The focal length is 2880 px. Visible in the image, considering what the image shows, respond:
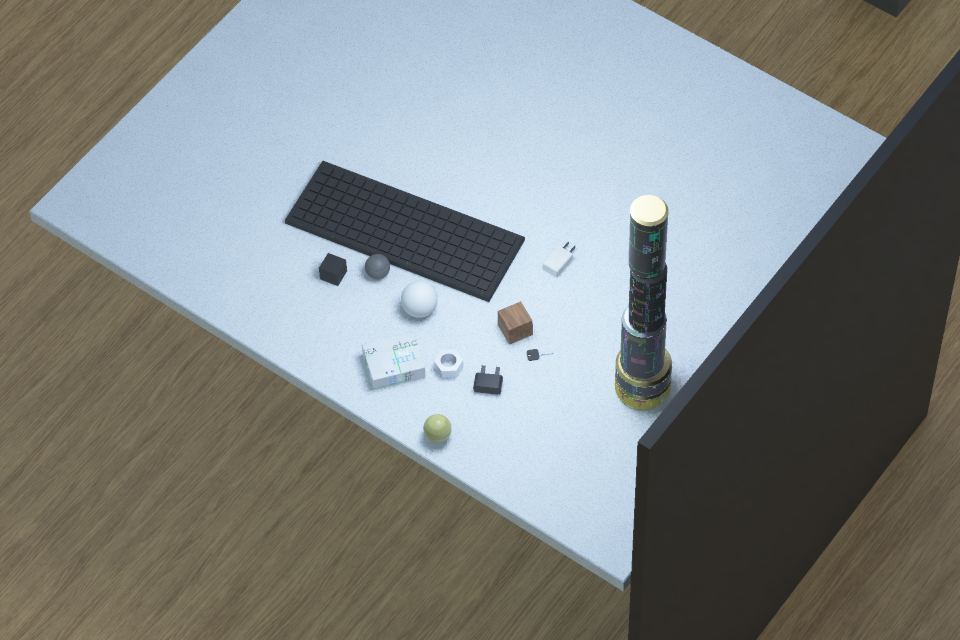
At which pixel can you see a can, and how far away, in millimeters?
(648, 236), 4009 millimeters

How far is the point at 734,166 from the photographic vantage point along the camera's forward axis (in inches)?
181.54

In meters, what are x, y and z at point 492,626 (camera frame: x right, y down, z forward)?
(0.021, 0.527, 4.956)

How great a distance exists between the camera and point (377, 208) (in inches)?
179.46

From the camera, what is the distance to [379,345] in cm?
440.0

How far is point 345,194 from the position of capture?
457.9 centimetres

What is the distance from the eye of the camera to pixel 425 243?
451.8cm

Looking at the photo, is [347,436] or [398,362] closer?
[398,362]

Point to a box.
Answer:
(393, 360)

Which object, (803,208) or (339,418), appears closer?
(803,208)

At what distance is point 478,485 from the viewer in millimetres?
4291

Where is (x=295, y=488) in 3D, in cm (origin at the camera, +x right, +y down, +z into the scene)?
(-32.7, 29.9, 511.7)

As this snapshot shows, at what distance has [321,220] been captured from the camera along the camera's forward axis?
179.03 inches

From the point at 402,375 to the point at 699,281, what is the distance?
0.494 metres

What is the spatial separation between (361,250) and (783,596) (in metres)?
1.005

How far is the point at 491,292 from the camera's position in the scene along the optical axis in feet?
14.660

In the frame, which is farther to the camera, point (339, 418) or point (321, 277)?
point (339, 418)

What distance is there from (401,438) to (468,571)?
73.2cm

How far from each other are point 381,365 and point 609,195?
0.489m
